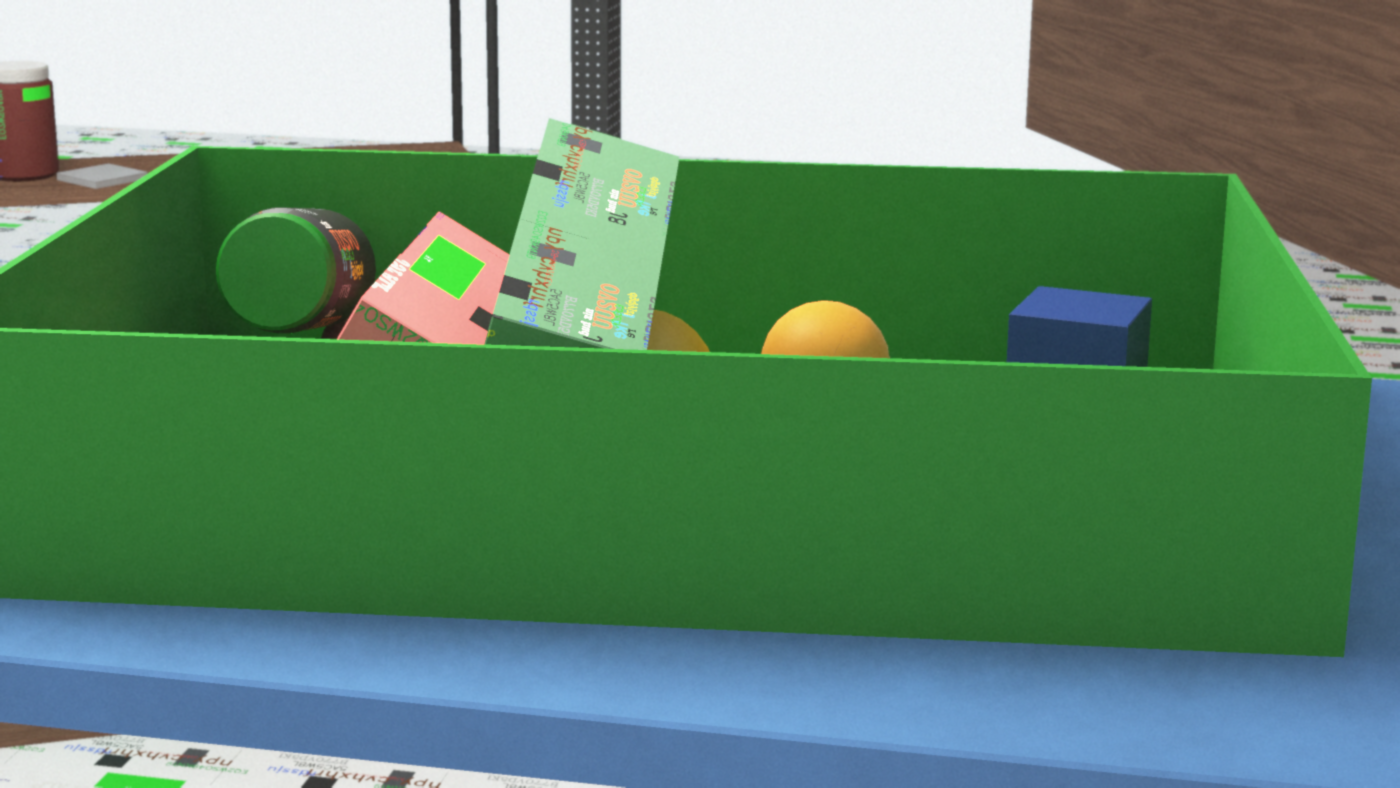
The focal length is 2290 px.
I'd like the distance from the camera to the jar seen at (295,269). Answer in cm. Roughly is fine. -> 120
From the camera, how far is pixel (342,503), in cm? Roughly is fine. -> 96
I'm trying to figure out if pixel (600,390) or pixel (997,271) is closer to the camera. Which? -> pixel (600,390)
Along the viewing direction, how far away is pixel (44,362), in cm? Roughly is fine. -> 95
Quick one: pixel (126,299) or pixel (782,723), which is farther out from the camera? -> pixel (126,299)
